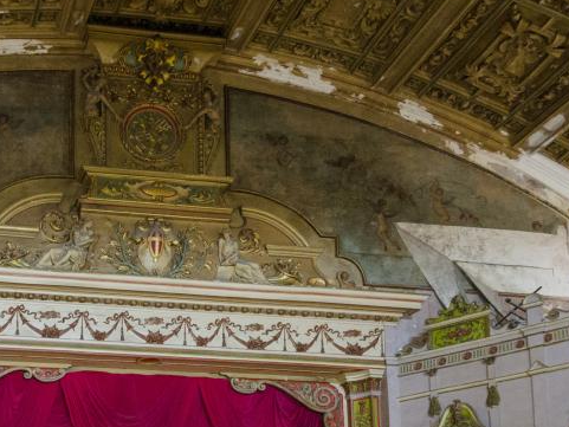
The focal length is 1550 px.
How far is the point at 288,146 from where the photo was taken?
2764 centimetres

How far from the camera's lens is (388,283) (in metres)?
27.1

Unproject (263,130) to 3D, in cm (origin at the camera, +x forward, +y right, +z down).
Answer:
(2761, -38, -146)

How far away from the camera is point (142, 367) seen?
25.9m

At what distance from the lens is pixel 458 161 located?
28.5 meters

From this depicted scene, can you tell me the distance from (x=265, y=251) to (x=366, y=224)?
201cm

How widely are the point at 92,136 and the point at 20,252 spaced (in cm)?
241

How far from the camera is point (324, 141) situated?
27.9m

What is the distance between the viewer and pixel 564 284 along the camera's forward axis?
91.5ft

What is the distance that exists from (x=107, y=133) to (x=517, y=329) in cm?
754

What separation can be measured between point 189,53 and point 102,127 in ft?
6.60

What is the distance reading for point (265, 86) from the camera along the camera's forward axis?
2775 cm

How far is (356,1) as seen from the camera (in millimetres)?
26227

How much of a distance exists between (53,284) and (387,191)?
6537 mm

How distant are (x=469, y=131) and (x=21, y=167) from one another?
8.15 meters

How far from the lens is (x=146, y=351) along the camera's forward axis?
25.2m

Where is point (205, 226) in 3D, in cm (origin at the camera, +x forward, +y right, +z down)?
(2633, -134, 22)

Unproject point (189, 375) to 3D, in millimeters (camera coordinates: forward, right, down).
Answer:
(26257, -1604, 2750)
